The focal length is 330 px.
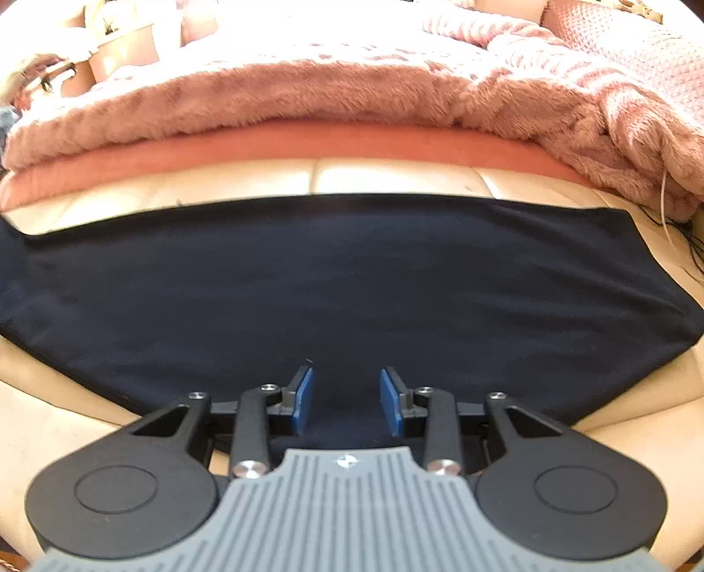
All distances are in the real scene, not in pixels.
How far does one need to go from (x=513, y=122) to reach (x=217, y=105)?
41.1 centimetres

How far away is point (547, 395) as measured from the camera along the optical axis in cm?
17.0

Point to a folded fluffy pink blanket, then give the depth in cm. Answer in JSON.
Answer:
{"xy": [287, 97], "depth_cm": 36.7}

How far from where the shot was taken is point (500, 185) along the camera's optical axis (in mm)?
331

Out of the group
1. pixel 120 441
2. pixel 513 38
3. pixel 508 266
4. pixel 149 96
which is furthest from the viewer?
pixel 513 38

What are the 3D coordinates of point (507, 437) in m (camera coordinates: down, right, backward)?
(0.033, 0.037, -0.065)

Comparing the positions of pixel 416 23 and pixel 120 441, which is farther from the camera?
pixel 416 23

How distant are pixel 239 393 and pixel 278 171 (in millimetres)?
257

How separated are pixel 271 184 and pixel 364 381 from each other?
240mm

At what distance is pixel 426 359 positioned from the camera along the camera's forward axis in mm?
189

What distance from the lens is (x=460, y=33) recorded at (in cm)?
95.6

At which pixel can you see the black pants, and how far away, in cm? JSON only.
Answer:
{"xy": [344, 282], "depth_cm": 22.3}

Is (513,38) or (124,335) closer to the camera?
(124,335)

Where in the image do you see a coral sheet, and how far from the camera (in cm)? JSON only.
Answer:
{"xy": [309, 141], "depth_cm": 37.6}

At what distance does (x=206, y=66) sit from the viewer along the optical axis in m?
0.363

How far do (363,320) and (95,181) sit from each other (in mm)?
483

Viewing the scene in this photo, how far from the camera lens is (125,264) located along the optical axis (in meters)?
0.239

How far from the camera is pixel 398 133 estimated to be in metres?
0.388

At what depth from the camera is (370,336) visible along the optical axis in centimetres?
19.9

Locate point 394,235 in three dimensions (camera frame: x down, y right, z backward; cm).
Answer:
(-4.7, 3.5, -25.0)
